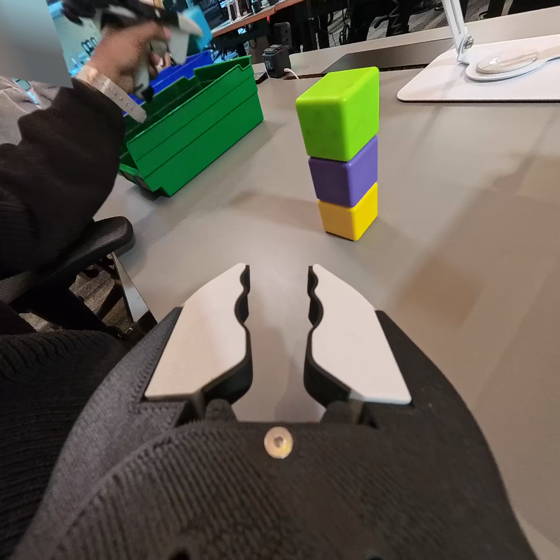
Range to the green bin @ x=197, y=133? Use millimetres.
414
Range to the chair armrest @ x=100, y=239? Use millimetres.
322
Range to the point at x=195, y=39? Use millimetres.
408
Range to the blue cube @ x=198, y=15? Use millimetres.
401
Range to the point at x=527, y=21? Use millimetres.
377
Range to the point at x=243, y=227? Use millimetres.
312
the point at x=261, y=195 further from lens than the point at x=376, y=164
Yes
